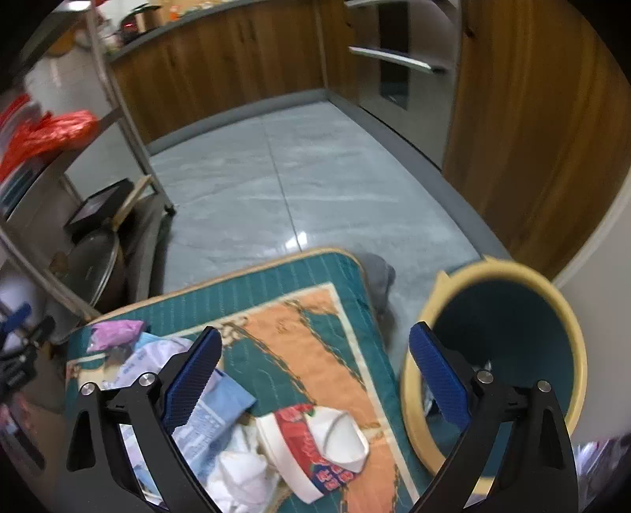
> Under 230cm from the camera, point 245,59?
Yep.
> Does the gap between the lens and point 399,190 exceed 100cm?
Nope.
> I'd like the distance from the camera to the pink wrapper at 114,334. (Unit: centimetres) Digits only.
21.2
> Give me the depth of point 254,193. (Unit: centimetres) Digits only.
78.0
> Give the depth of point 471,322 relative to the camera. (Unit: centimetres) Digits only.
29.3
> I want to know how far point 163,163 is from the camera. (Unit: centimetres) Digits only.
109.6
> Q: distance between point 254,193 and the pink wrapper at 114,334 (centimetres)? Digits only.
65.1
